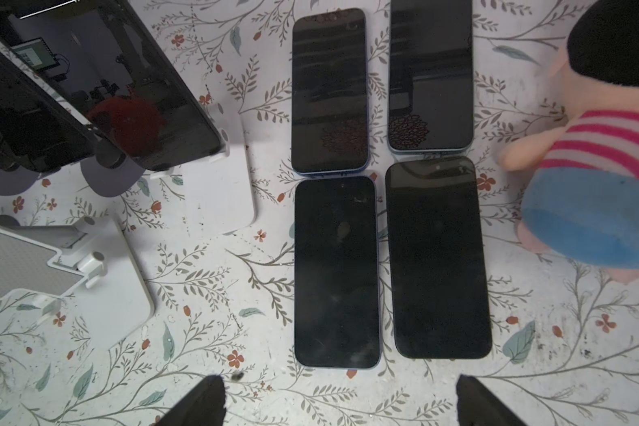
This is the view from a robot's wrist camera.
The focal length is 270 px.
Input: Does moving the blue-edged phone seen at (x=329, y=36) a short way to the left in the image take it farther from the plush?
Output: yes
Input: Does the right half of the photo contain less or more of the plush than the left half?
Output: more
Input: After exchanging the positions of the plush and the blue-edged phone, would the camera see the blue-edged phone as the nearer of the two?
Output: yes
